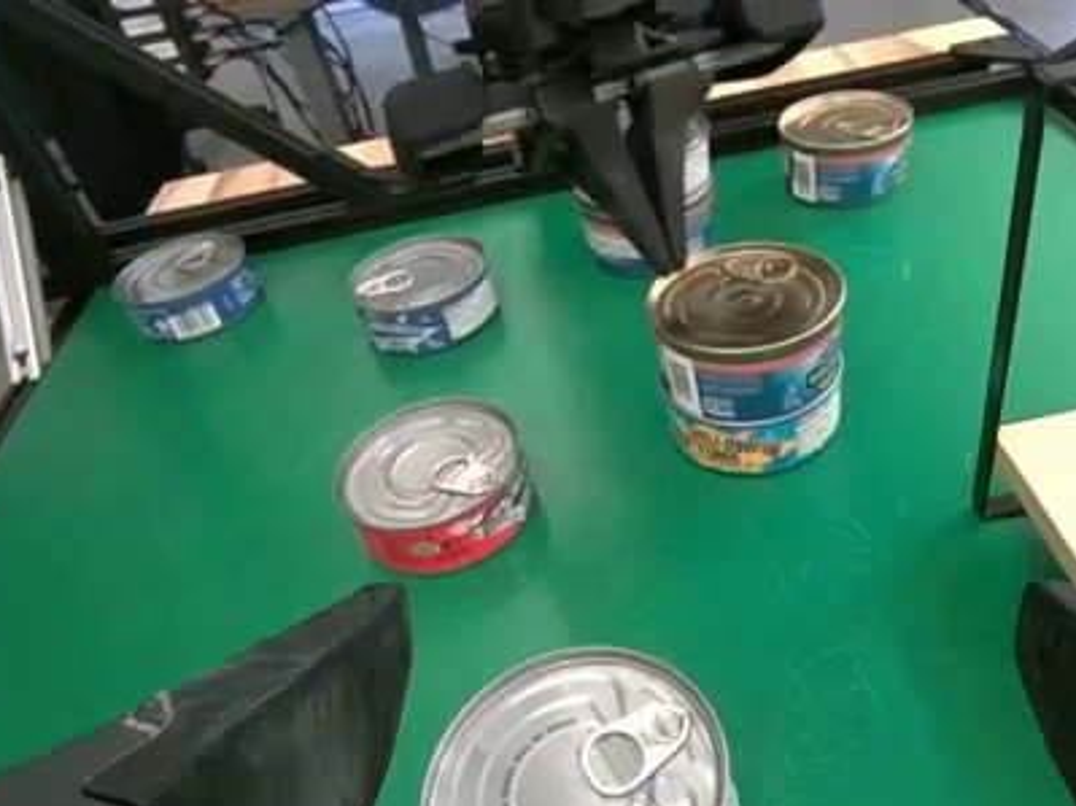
[request] Quick check: the red-sided can seen at (435, 483) wider than 200 millimeters?
[A] No
[B] Yes
[reply] [A]
[request] Give the 3D distance separating the silver pull-tab can seen at (583, 791) and the black frame post seen at (1009, 297).
[A] 39 millimeters
[B] 68 millimeters
[C] 119 millimeters
[D] 207 millimeters
[reply] [D]
